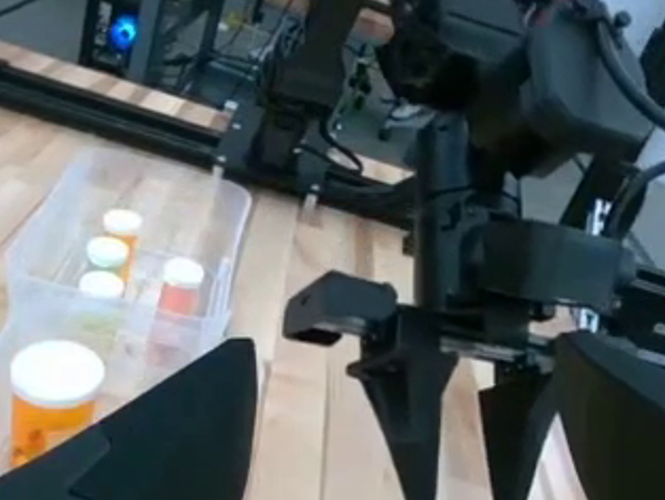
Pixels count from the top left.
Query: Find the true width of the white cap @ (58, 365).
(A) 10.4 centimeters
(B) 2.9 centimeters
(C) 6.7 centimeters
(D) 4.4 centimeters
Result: D
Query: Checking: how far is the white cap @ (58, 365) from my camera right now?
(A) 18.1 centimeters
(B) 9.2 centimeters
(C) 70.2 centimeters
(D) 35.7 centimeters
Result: D
